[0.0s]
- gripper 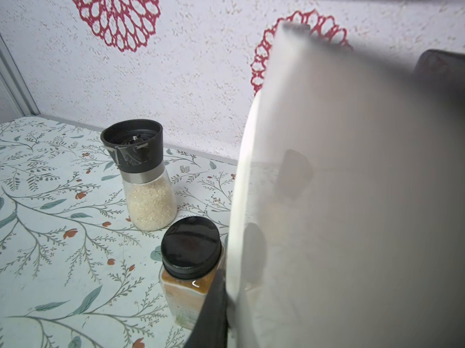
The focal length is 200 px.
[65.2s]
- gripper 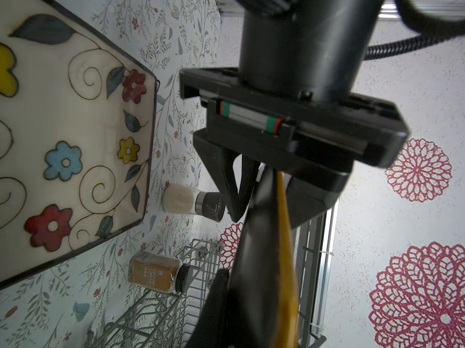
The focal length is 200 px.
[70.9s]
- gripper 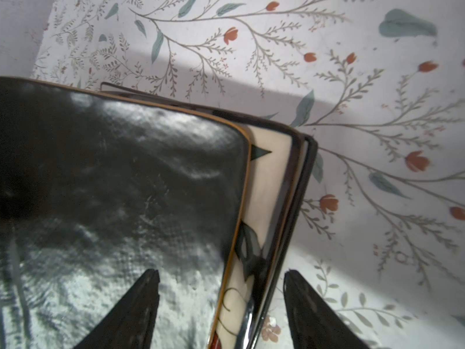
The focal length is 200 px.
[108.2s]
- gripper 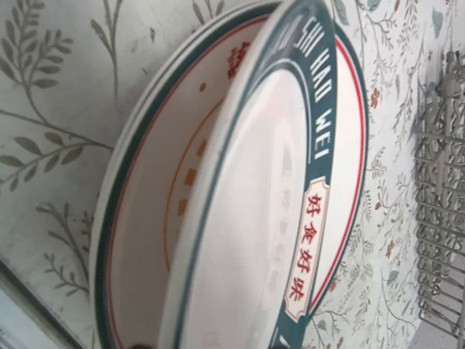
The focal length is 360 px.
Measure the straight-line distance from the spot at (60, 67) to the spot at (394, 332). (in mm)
515 millimeters
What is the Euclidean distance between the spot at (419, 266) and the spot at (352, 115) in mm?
364 millimeters
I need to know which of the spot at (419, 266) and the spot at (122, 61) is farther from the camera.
The spot at (419, 266)
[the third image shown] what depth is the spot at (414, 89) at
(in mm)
127 millimeters
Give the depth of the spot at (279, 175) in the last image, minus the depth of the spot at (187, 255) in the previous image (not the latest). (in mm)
25 millimeters
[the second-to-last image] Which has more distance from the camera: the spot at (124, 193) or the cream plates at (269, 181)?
The spot at (124, 193)
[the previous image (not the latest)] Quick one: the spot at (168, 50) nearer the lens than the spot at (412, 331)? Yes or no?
No
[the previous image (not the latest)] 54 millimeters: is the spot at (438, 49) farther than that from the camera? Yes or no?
Yes
